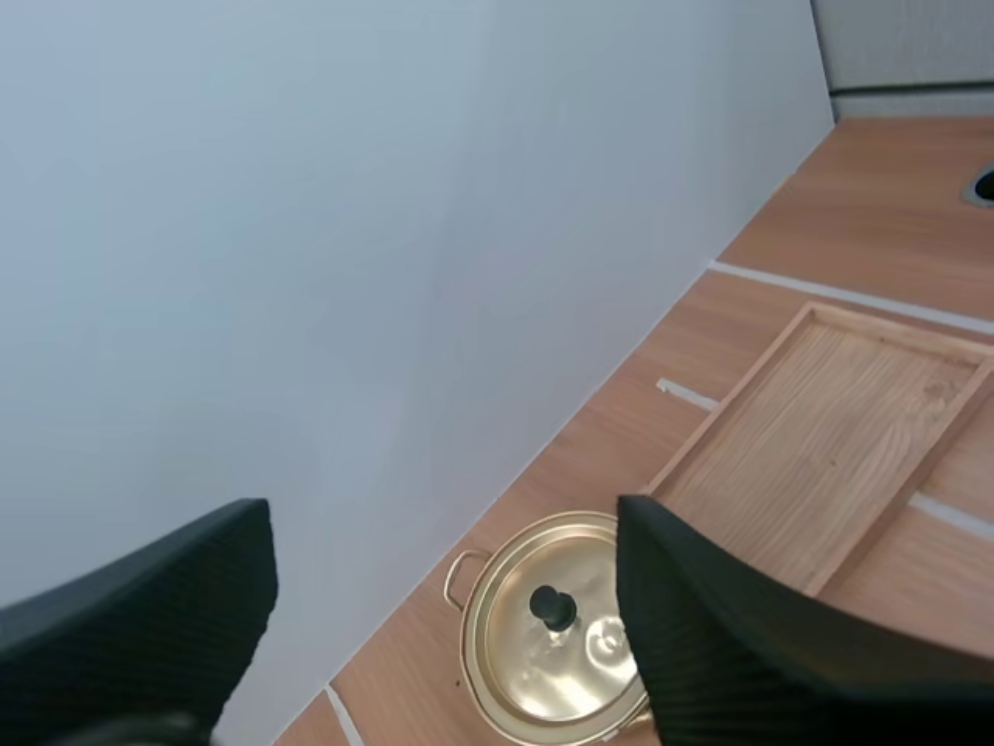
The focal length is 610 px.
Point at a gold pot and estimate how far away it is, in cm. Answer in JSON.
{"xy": [547, 659], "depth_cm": 41.9}
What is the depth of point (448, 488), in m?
0.601
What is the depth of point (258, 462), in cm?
48.0
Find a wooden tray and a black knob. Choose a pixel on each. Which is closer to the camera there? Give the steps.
Wooden tray: at (802, 467), depth ≈ 48.3 cm
Black knob: at (553, 606), depth ≈ 41.6 cm
Depths: 41.6 < 48.3
Closer: black knob
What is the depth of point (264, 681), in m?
0.556
